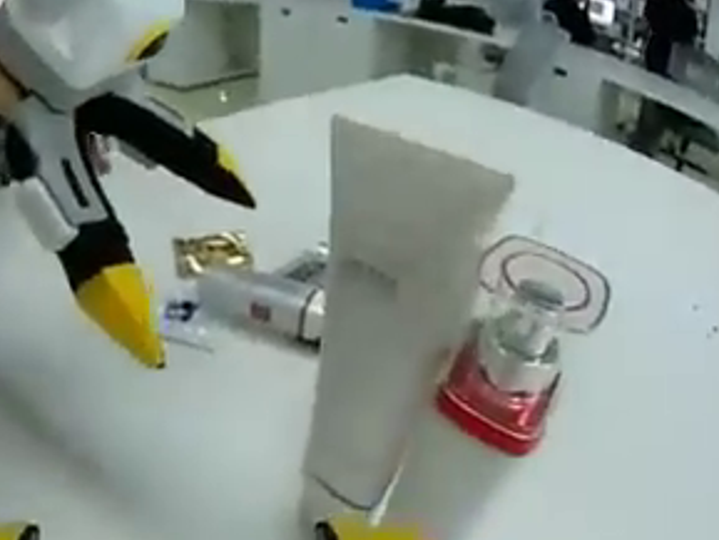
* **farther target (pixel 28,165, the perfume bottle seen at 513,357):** pixel 28,165
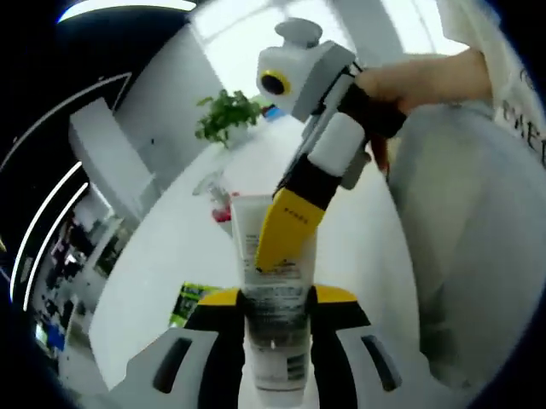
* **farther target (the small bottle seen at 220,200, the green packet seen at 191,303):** green packet
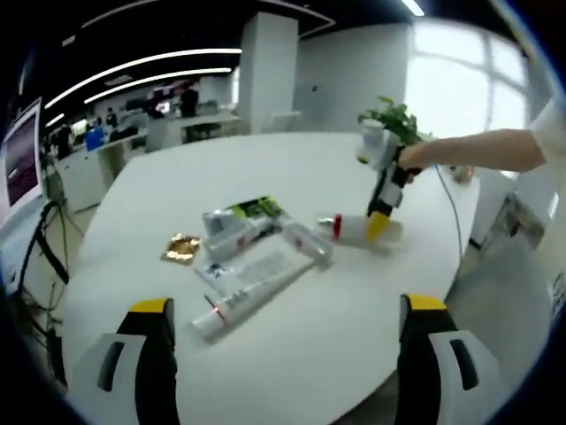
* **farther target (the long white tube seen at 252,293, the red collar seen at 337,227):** red collar
